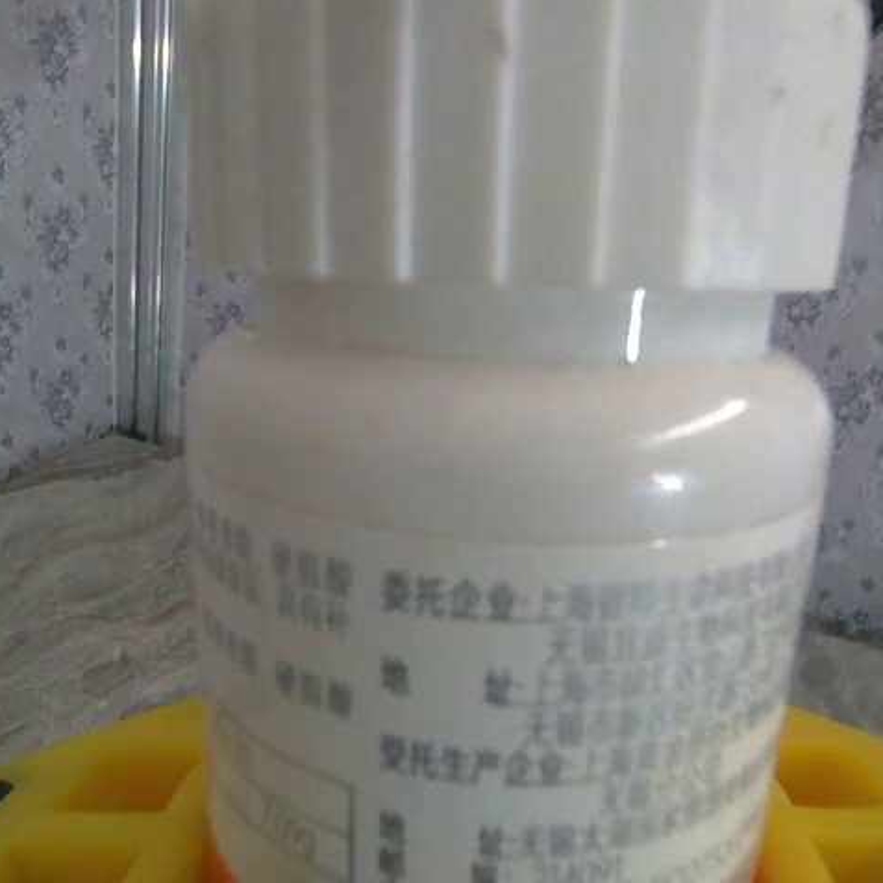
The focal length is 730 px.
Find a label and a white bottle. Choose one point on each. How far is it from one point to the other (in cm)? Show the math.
Label: pixel (443, 711), depth ≈ 4.5 cm
White bottle: pixel (509, 452), depth ≈ 4.4 cm
Gap in the image plane ≈ 1.7 cm
Depth gap = 4.5 - 4.4 = 0.1 cm
Straight-line distance = √(gap in the image plane² + depth gap²) = √(1.7² + 0.1²) = 1.7 cm
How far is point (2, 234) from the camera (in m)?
0.50
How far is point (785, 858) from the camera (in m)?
0.06
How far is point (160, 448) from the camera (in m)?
0.62
